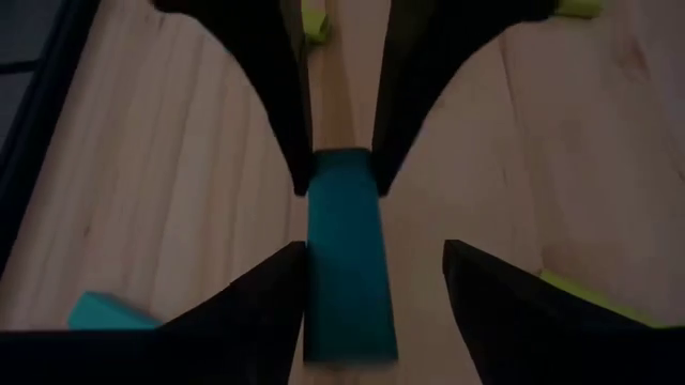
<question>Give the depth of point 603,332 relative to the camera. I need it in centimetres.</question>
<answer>5.1</answer>
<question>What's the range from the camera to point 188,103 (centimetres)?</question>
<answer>28.9</answer>
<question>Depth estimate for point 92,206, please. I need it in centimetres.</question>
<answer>26.8</answer>
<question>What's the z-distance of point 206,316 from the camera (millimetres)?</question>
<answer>61</answer>
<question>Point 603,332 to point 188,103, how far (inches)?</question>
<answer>12.1</answer>
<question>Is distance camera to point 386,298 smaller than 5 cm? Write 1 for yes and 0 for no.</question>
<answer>0</answer>
